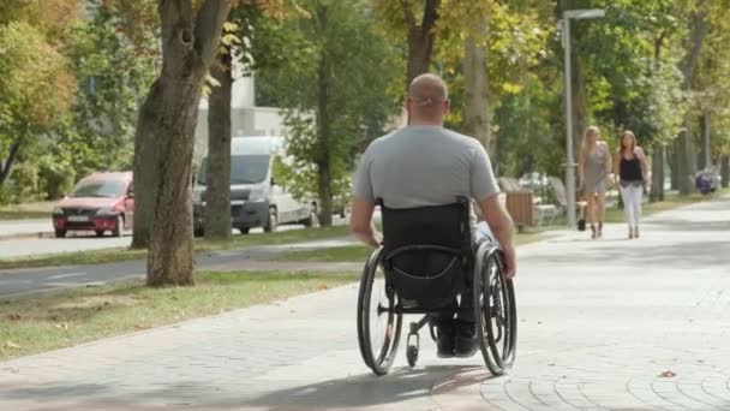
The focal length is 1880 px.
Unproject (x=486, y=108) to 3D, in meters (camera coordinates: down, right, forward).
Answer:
(-1.64, 2.07, 32.03)

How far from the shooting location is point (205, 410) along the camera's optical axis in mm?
9453

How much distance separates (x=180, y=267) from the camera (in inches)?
745

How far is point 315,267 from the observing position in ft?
76.4

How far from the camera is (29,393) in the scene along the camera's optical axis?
1031 cm

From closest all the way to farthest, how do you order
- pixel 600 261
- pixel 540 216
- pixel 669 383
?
pixel 669 383, pixel 600 261, pixel 540 216

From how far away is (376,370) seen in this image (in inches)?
421

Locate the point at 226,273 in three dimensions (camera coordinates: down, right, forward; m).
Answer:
(0.79, -1.61, 21.84)

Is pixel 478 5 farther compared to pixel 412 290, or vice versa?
pixel 478 5

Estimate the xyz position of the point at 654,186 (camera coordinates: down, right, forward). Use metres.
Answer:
(-0.63, 9.81, 63.66)

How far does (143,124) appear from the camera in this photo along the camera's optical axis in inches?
1151

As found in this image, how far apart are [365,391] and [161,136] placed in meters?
9.22

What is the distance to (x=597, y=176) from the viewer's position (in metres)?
31.1

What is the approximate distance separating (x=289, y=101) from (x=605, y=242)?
18649 millimetres

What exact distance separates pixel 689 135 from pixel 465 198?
67656 mm

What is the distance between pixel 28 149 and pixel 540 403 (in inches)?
2161

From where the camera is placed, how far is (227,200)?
34.8 m

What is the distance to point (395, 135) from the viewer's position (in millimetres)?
10727

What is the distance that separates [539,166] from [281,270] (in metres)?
36.1

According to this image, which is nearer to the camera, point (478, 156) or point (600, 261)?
point (478, 156)

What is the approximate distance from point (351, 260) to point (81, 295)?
7.23 meters

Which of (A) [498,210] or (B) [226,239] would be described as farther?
(B) [226,239]

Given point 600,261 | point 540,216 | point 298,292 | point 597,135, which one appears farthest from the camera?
point 540,216
